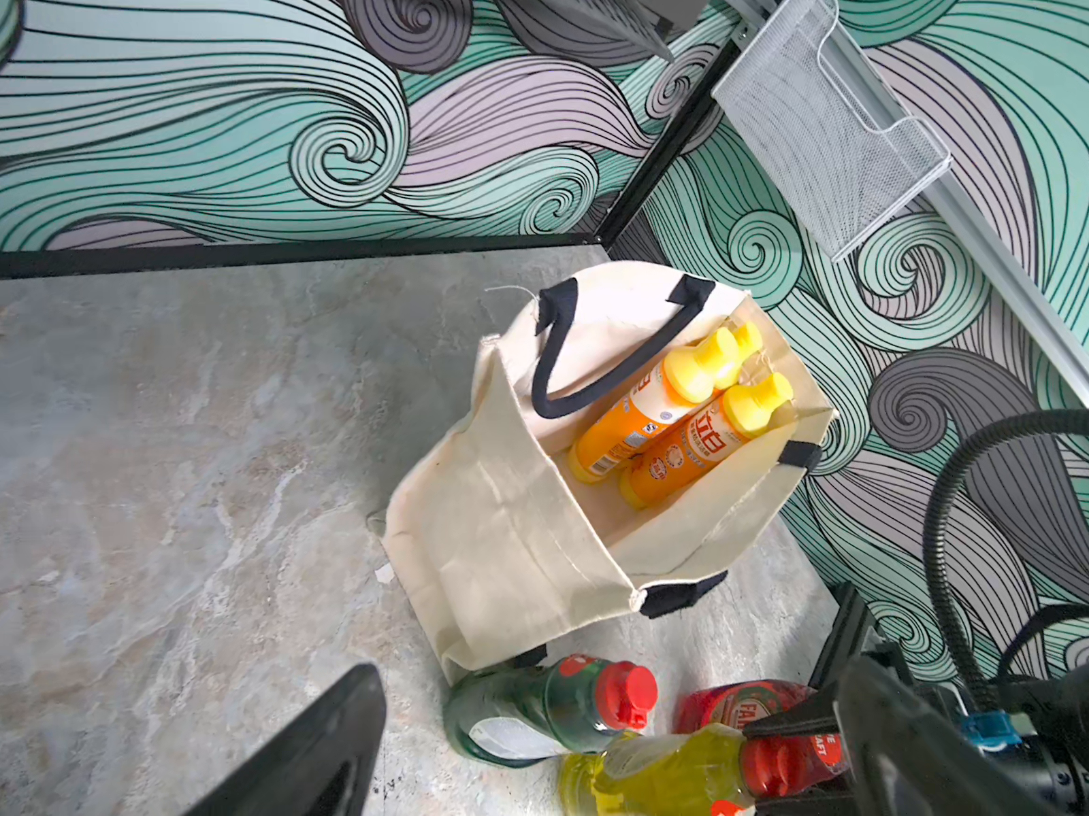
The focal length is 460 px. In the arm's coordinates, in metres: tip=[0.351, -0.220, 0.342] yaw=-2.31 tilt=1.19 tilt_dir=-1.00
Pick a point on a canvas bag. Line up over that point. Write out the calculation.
Canvas bag: at (521, 553)
Going straight down, the gripper lands at: (351, 754)
Gap right in the image: about 0.036 m
Gap up in the image: about 0.081 m
Image right, in the arm's axes = (cos(yaw), sin(yaw)) = (cos(-2.31), sin(-2.31)) = (-0.674, -0.739)
Image up, in the arm's axes = (-sin(yaw), cos(yaw)) = (0.739, -0.674)
Move = gap right * image right + gap up * image up = 0.036 * (-0.674, -0.739) + 0.081 * (0.739, -0.674) = (0.036, -0.081) m
Target = tip + move = (0.351, -0.220) + (0.036, -0.081) = (0.387, -0.301) m
Length of the move = sqrt(0.036^2 + (-0.081)^2) = 0.089 m
Lined up before moving (within 0.02 m)? 0.089 >= 0.02, so no
